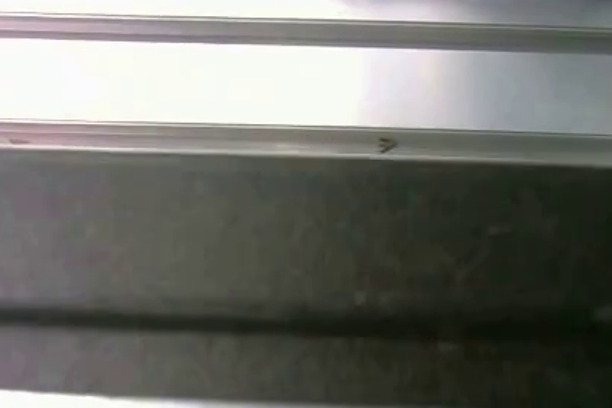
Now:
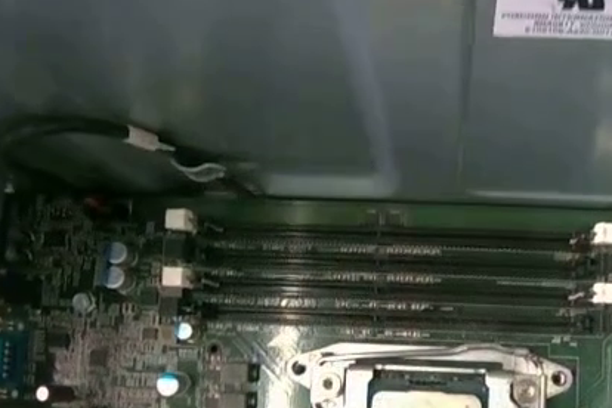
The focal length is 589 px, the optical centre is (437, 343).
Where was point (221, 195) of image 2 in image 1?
hidden
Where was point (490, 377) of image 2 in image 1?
out of view
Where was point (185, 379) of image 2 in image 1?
out of view
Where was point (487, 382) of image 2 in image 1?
out of view
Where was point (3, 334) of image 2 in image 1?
out of view
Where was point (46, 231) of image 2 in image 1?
out of view
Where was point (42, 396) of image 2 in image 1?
out of view
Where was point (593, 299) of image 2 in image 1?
out of view
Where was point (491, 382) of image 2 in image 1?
out of view
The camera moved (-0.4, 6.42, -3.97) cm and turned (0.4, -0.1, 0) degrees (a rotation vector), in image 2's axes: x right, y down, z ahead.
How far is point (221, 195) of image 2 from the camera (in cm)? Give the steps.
Match in image 1: hidden, so can't triangulate
Estimated depth ≈ 21.6 cm
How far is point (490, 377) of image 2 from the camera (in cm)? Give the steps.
Match in image 1: out of view, so can't triangulate
Estimated depth ≈ 20.5 cm
